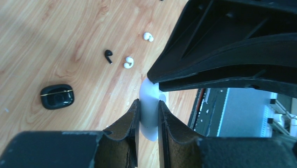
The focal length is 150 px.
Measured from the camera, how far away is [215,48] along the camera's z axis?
4.06 inches

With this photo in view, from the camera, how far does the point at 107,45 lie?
1.141 ft

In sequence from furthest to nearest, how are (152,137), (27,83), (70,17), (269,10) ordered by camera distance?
1. (70,17)
2. (27,83)
3. (152,137)
4. (269,10)

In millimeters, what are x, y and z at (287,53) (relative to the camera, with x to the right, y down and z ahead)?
(63, -15, 70)

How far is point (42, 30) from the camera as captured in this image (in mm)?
281

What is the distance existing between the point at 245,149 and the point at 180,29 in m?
0.114

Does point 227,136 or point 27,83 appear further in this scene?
point 227,136

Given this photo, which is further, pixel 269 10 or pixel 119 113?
pixel 119 113

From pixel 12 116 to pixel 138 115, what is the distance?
0.257 meters

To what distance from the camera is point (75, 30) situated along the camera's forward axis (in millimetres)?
312

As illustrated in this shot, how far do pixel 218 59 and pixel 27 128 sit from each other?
1.055 feet

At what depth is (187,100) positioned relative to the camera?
1.563 ft

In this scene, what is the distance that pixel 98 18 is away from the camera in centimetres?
33.9

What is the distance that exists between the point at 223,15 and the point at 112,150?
110 millimetres

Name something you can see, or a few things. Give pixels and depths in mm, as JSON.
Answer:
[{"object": "black earbud", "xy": [107, 53], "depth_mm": 336}, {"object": "shut black case", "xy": [57, 96], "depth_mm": 269}]

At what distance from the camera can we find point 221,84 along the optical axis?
0.121 metres

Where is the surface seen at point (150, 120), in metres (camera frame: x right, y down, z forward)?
(-0.001, 0.033, 0.141)

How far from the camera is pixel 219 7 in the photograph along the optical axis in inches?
4.02
